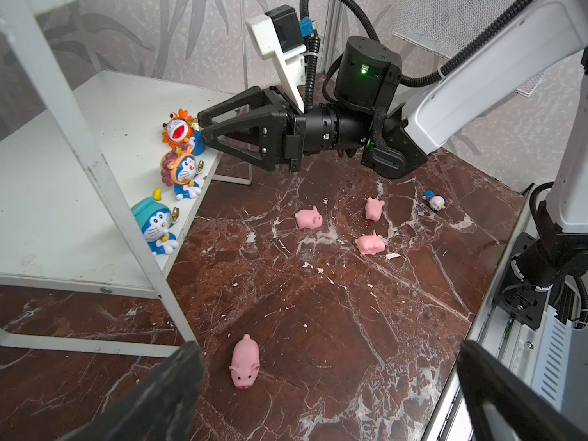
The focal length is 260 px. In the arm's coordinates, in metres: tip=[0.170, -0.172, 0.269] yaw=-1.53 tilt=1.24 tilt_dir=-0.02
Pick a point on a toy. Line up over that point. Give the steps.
Toy: at (244, 363)
Spot straight below the gripper: (285, 439)
Error right in the image ≈ -0.054 m
Error up in the image ≈ 0.059 m
Image right, in the arm's axes = (cos(yaw), sin(yaw)) = (cos(-1.53), sin(-1.53)) = (0.041, -0.999)
Image up, in the arm's axes = (-sin(yaw), cos(yaw)) = (0.999, 0.041)
Move = error right × image right + error up × image up = -0.054 × (0.041, -0.999) + 0.059 × (0.999, 0.041) = (0.057, 0.056) m
Target = tip + move = (0.170, -0.172) + (0.057, 0.056) = (0.227, -0.116) m
Length of the move = √(0.057² + 0.056²) = 0.080 m
Lined up to begin with (within 0.02 m)? 0.080 ≥ 0.02, so no
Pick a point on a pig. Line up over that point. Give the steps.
Pig: at (307, 217)
Spot straight below the gripper: (285, 439)
Error right in the image ≈ 0.005 m
Error up in the image ≈ 0.275 m
Image right, in the arm's axes = (cos(yaw), sin(yaw)) = (cos(-1.53), sin(-1.53)) = (0.041, -0.999)
Image up, in the arm's axes = (-sin(yaw), cos(yaw)) = (0.999, 0.041)
Move = error right × image right + error up × image up = 0.005 × (0.041, -0.999) + 0.275 × (0.999, 0.041) = (0.275, 0.006) m
Target = tip + move = (0.170, -0.172) + (0.275, 0.006) = (0.445, -0.166) m
Length of the move = √(0.275² + 0.006²) = 0.275 m
Lined up to begin with (within 0.02 m)? 0.275 ≥ 0.02, so no
